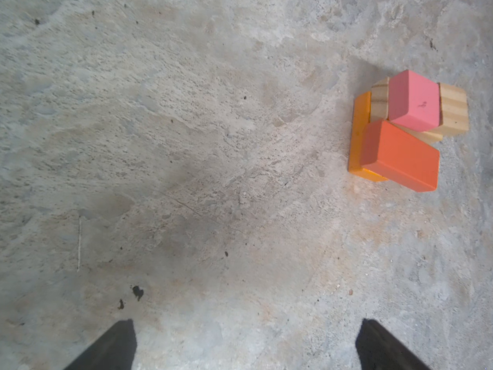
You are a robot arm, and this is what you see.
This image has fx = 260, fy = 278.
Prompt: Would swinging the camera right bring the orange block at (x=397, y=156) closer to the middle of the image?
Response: yes

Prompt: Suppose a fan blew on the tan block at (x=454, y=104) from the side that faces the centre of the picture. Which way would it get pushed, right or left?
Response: right

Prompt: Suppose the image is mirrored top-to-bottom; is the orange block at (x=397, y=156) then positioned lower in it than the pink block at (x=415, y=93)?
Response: no

